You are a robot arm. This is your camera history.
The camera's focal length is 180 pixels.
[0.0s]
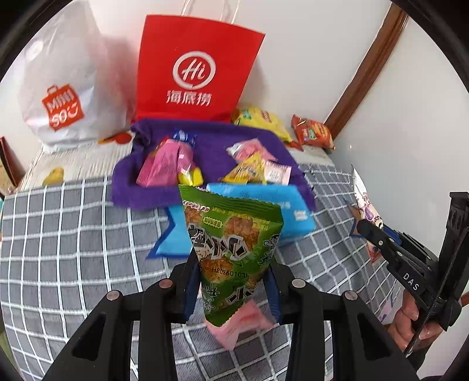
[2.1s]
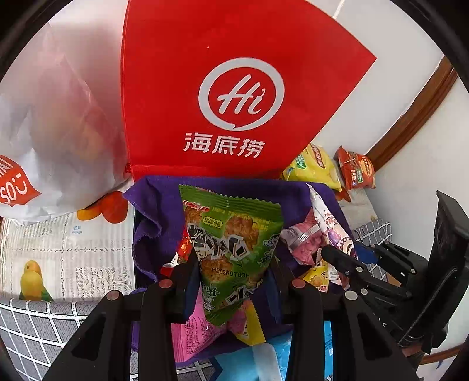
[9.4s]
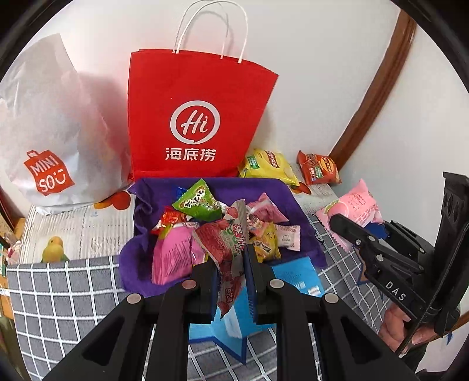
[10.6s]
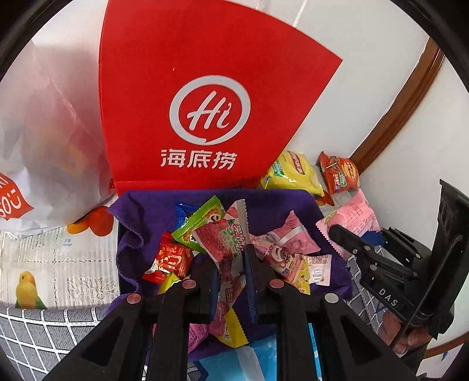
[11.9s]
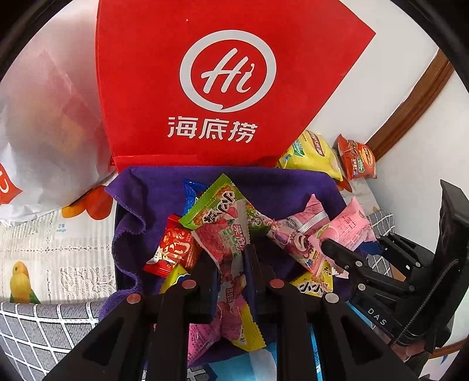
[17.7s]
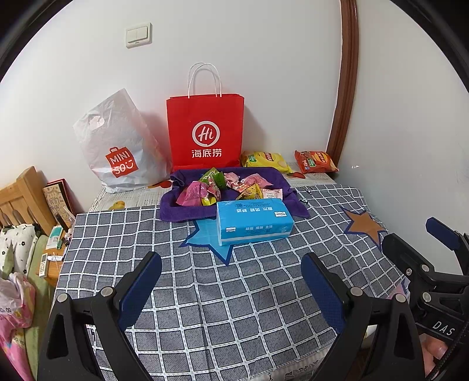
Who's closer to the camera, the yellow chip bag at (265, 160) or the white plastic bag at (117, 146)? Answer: The white plastic bag.
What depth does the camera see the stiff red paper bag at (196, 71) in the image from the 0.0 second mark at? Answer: 27.8 cm.
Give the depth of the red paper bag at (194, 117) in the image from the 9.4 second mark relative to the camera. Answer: 26.4 cm.
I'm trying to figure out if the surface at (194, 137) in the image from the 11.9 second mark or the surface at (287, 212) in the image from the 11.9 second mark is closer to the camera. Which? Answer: The surface at (194, 137) in the image from the 11.9 second mark.
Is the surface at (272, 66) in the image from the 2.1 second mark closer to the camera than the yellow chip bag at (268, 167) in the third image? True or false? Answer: True.
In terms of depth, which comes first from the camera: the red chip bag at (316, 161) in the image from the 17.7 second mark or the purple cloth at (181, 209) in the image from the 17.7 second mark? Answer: The purple cloth.
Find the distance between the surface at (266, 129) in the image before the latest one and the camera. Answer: 18.9 cm.
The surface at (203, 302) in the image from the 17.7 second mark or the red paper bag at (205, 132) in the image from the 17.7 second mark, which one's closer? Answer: The surface at (203, 302) in the image from the 17.7 second mark.
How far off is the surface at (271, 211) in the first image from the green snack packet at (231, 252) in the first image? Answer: 2.9 cm.
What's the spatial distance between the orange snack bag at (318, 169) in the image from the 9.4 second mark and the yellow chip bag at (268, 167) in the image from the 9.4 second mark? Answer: 21.1 cm.
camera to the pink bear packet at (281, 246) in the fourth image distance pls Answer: 23.6 cm.
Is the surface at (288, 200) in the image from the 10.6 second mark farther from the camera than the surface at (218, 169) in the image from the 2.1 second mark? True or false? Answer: True.
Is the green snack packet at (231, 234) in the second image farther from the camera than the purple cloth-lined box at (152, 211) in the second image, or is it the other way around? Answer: The purple cloth-lined box.
